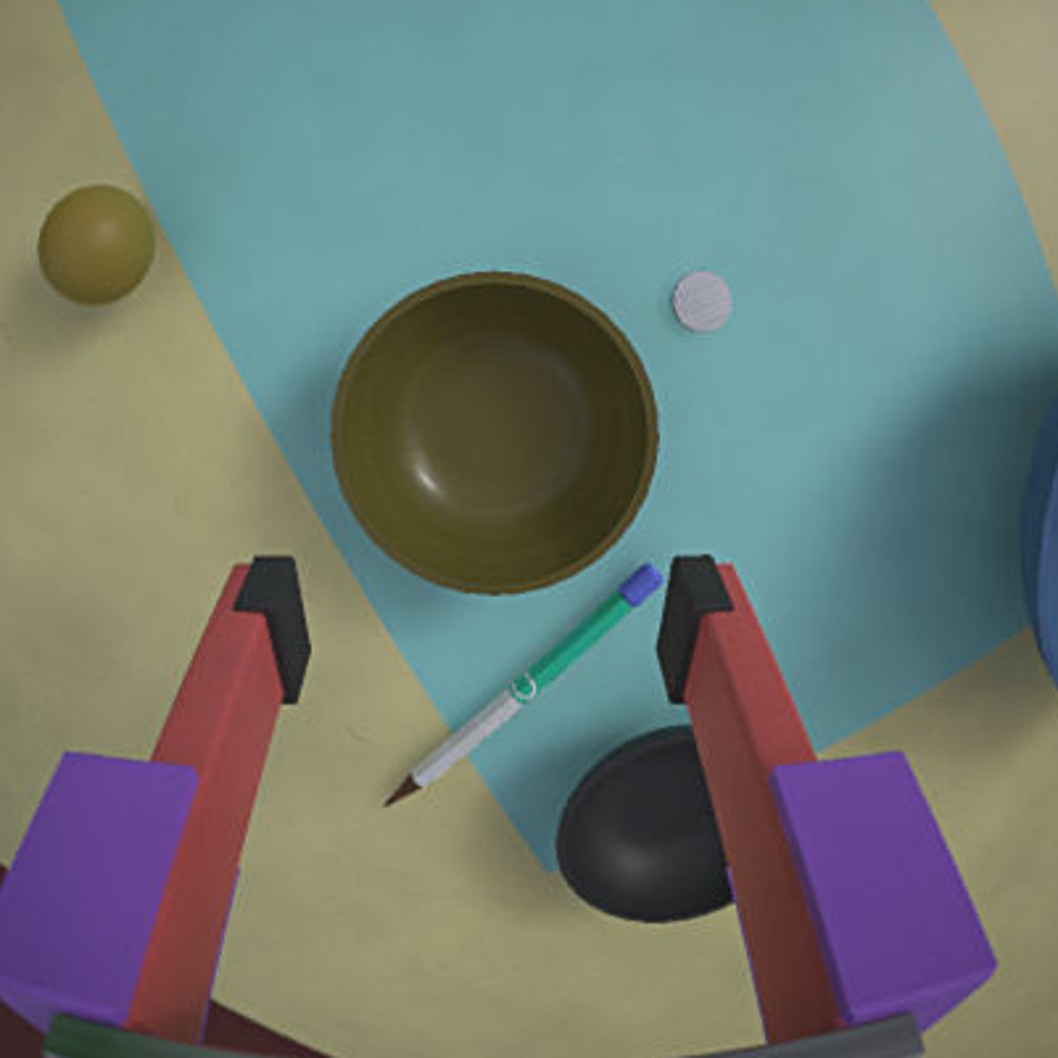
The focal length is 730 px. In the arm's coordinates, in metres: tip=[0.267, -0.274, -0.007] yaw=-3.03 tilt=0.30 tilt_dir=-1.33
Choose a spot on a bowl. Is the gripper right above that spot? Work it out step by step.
Bowl: pixel (494, 434)
Where the gripper would land: (494, 496)
Gap right in the picture: about 0.000 m
Gap up in the picture: about 0.019 m
Picture right, in the arm's axes = (cos(yaw), sin(yaw)) = (cos(-3.03), sin(-3.03)) = (-0.994, -0.111)
Picture up, in the arm's axes = (-sin(yaw), cos(yaw)) = (0.111, -0.994)
Move = gap right * picture right + gap up * picture up = 0.000 * (-0.994, -0.111) + 0.019 * (0.111, -0.994) = (0.002, -0.019) m
Goal = tip + move = (0.267, -0.274) + (0.002, -0.019) = (0.269, -0.293) m
Distance to move = sqrt(0.002^2 + (-0.019)^2) = 0.019 m
Lined up (within 0.02 m)? 0.019 < 0.02, so yes
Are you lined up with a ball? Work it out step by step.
Ball: pixel (96, 244)
Where the gripper would land: (494, 496)
Gap right in the picture: about -0.107 m
Gap up in the picture: about 0.077 m
Picture right, in the arm's axes = (cos(yaw), sin(yaw)) = (cos(-3.03), sin(-3.03)) = (-0.994, -0.111)
Picture up, in the arm's axes = (-sin(yaw), cos(yaw)) = (0.111, -0.994)
Move = gap right * picture right + gap up * picture up = -0.107 * (-0.994, -0.111) + 0.077 * (0.111, -0.994) = (0.115, -0.065) m
Goal = tip + move = (0.267, -0.274) + (0.115, -0.065) = (0.382, -0.339) m
Distance to move = sqrt(0.115^2 + (-0.065)^2) = 0.132 m
Lined up (within 0.02 m)? 0.132 >= 0.02, so no
